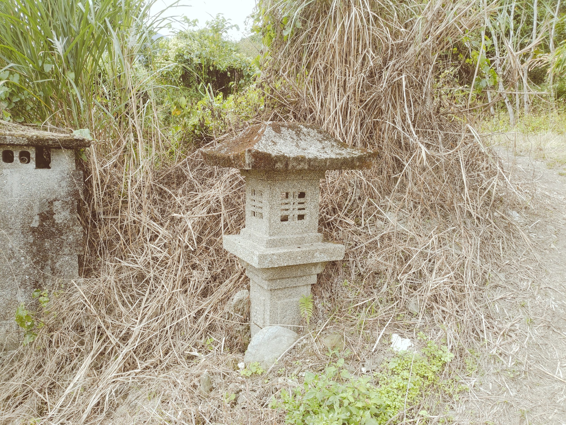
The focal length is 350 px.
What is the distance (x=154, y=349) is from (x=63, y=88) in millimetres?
2124

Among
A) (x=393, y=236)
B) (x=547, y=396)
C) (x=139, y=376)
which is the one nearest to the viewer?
(x=547, y=396)

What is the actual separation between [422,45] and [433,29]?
17 cm

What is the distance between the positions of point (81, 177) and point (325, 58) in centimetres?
223

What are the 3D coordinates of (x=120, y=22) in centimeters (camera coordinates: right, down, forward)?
(-144, -169, 310)

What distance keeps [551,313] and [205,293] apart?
2.42 m

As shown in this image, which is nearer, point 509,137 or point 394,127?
point 394,127

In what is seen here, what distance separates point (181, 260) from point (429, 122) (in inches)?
96.3

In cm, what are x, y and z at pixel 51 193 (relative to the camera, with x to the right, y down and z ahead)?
(-167, -14, 253)

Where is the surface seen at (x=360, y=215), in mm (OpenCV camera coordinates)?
(648, 21, 2930)

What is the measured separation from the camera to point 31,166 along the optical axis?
2.46m

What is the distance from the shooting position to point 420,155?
2.88m

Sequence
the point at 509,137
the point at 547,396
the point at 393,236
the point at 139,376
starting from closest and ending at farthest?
the point at 547,396 → the point at 139,376 → the point at 393,236 → the point at 509,137

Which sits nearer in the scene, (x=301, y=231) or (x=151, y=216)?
(x=301, y=231)

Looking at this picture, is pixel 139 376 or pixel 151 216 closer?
pixel 139 376

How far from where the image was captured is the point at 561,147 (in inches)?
200

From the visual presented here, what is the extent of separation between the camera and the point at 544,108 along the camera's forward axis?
24.0 ft

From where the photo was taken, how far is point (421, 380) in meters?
1.84

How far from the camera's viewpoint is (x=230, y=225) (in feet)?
10.0

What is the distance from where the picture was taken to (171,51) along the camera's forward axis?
221 inches

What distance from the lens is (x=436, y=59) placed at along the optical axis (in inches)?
128

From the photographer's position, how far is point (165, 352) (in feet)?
8.11

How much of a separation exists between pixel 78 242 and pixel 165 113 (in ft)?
6.76
